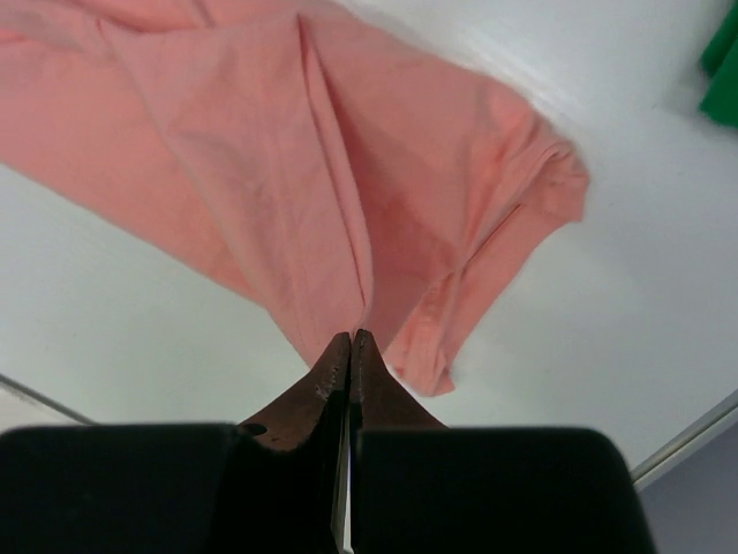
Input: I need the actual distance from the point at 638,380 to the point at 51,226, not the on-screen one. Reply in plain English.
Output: Roughly 41.2 cm.
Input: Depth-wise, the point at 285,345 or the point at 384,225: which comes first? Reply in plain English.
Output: Pretty sure it's the point at 384,225.
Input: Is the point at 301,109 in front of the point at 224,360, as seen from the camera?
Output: yes
